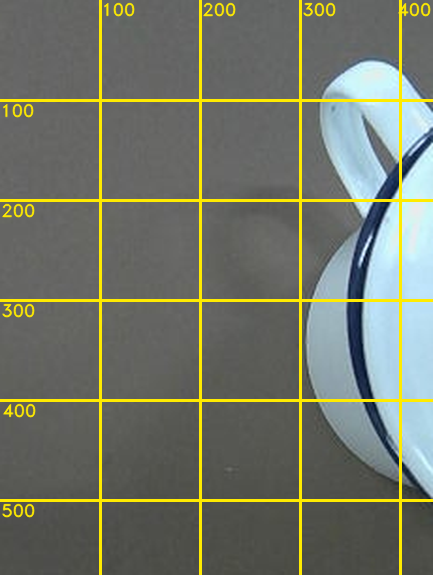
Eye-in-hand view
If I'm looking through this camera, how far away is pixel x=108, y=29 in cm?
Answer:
roughly 29.6 centimetres
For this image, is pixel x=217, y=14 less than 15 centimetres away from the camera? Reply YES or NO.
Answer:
NO
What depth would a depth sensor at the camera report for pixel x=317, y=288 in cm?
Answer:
roughly 29.0 centimetres
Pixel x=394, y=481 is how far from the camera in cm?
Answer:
roughly 28.5 centimetres
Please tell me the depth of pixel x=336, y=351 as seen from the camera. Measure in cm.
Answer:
roughly 26.6 centimetres
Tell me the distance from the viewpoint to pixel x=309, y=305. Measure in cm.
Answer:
roughly 29.0 centimetres
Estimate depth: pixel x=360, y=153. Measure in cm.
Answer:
roughly 26.3 centimetres
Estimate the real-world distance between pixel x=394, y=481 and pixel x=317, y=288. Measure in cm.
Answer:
roughly 6.9 centimetres
